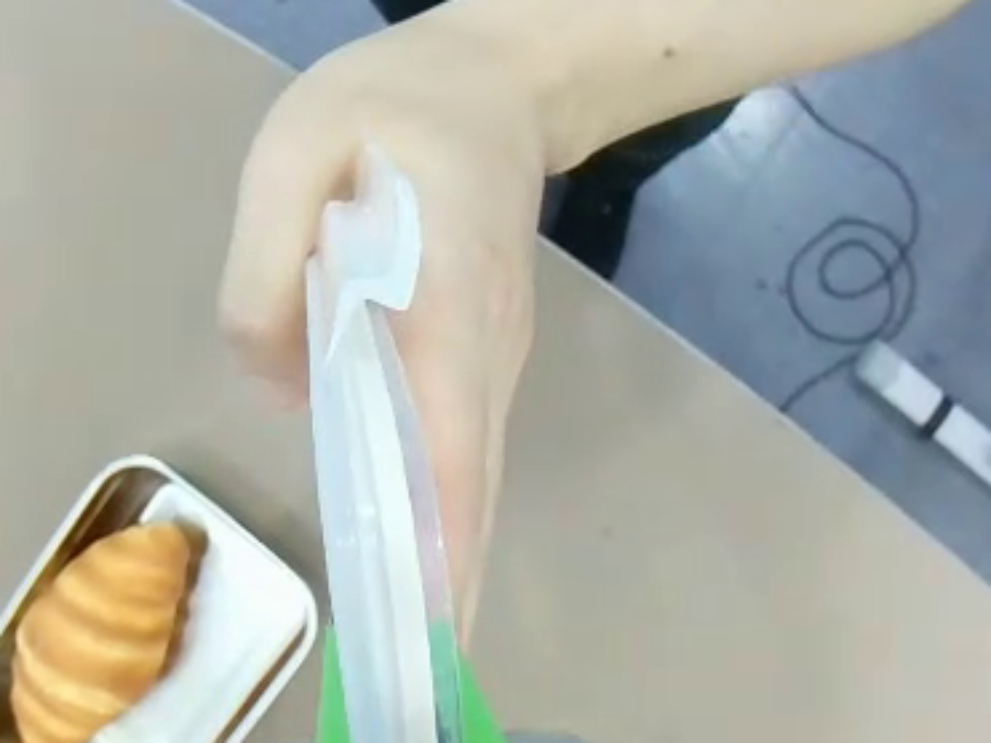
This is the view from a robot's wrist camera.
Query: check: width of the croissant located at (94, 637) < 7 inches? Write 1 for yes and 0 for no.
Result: 1
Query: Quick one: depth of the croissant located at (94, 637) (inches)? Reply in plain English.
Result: Roughly 17.3 inches from the viewpoint.
